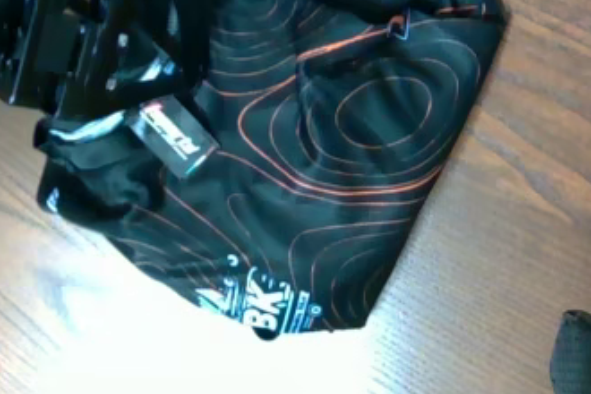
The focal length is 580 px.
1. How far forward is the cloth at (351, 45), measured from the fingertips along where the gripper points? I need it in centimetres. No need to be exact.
approx. 24 centimetres
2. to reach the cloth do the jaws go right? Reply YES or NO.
YES
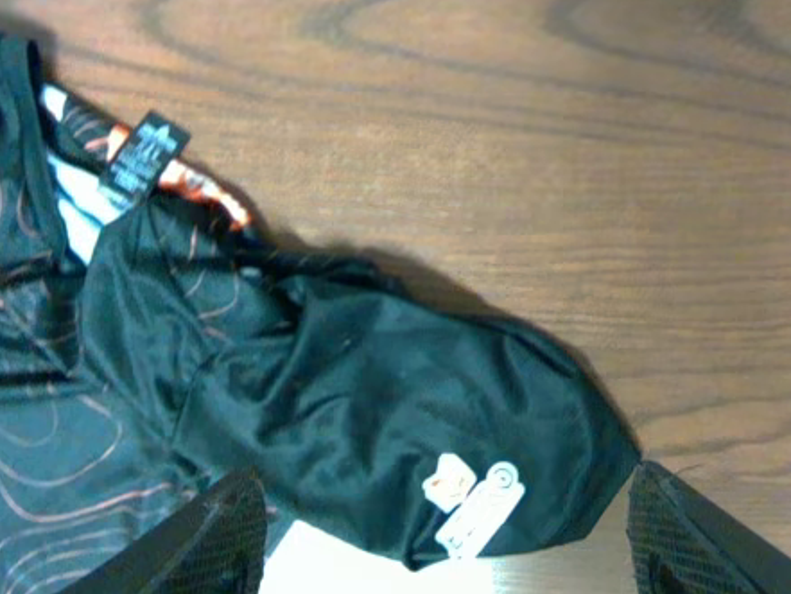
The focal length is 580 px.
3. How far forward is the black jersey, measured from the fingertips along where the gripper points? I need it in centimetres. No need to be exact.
approx. 22 centimetres
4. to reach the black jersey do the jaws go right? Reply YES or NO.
NO
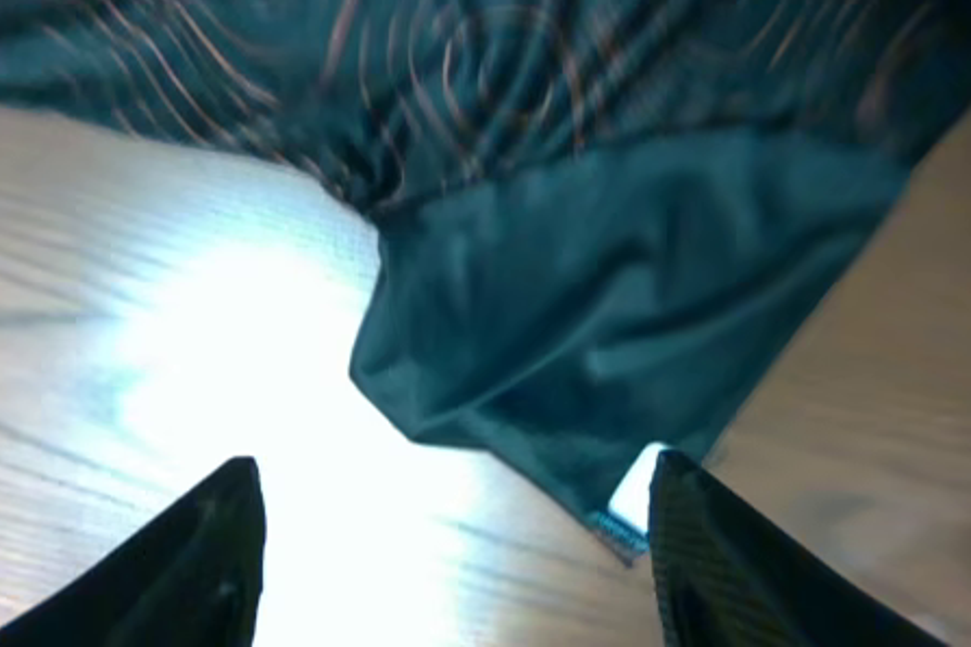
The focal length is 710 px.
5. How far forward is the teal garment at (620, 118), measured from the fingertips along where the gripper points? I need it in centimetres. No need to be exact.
approx. 21 centimetres
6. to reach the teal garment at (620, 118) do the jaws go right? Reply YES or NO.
YES
